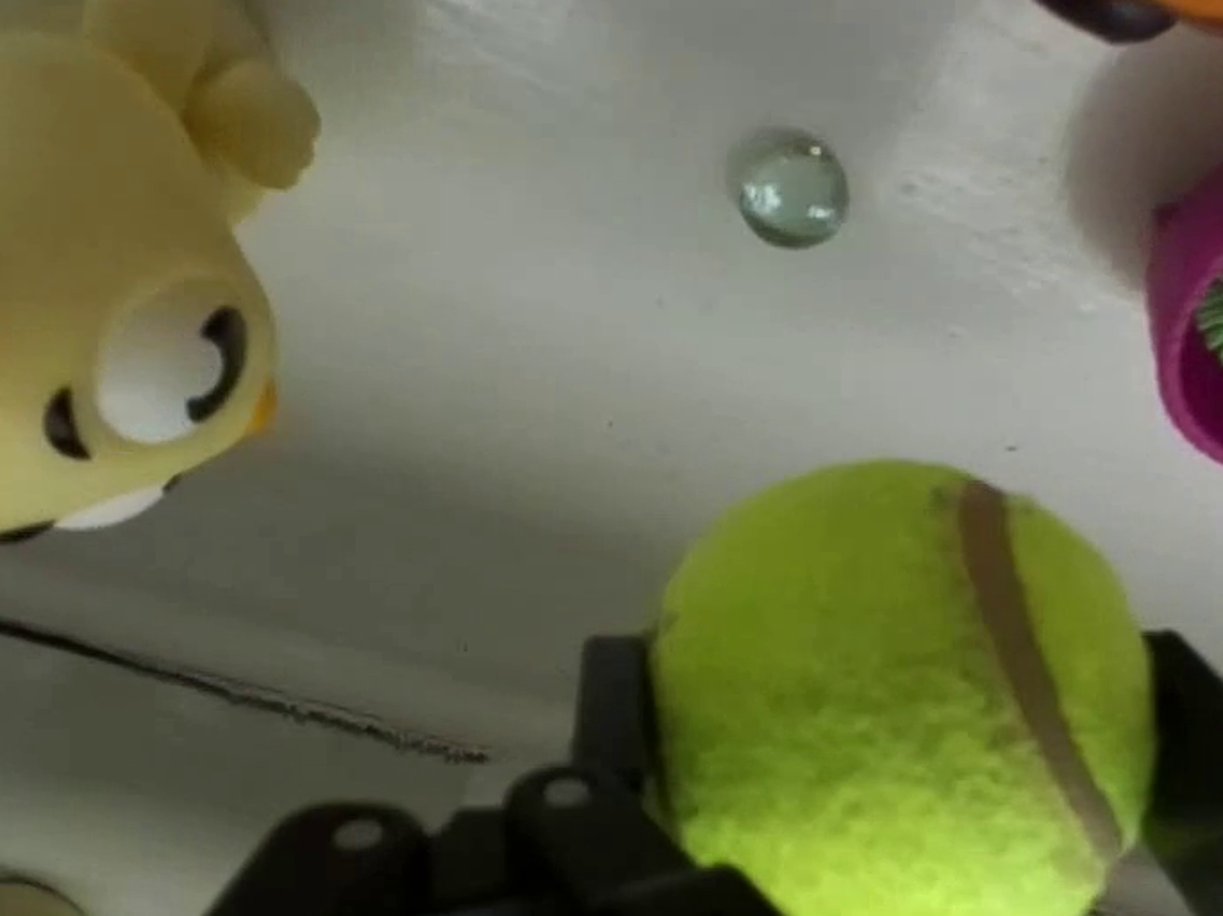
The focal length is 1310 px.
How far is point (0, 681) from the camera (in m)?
0.320
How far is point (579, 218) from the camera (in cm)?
23.4
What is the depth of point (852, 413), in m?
0.263
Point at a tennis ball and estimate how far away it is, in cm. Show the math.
Pixel: (898, 654)
Opposite edges: (695, 548), (1108, 869)
Size in pixels = sqrt((1108 - 695)^2 + (869 - 548)^2) = 523 px
Actual size: about 5.5 cm
Distance from the camera = focal length * actual size / size in pixels = 1310 * 5.5 / 523 = 13.8 cm
